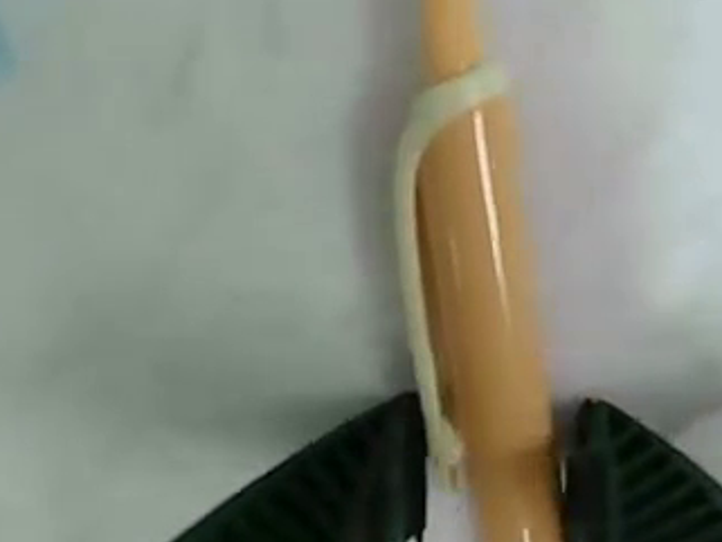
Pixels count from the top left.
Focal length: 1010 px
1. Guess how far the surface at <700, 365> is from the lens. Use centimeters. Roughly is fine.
approx. 13 centimeters
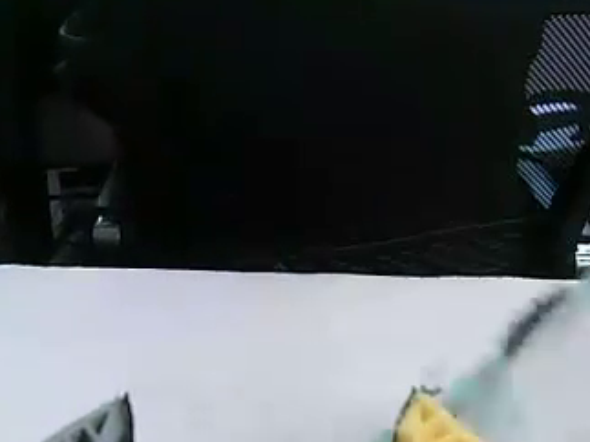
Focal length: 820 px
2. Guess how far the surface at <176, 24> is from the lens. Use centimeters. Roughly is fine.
approx. 68 centimeters
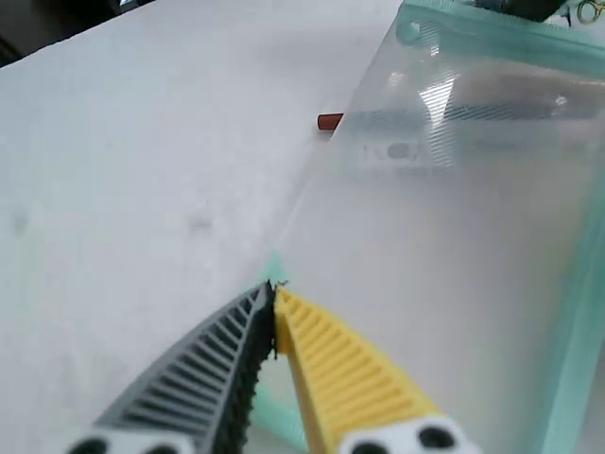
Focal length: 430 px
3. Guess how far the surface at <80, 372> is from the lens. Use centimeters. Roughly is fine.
approx. 22 centimeters
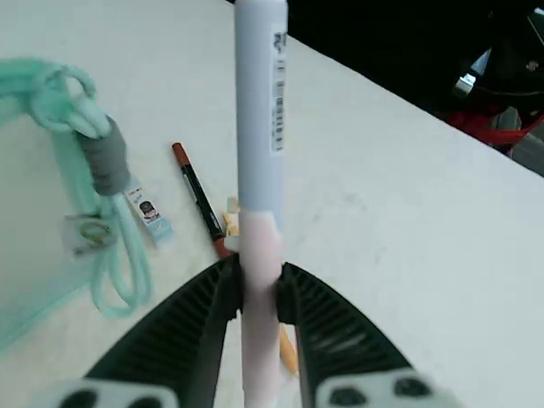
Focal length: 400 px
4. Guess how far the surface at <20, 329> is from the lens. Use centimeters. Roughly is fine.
approx. 29 centimeters
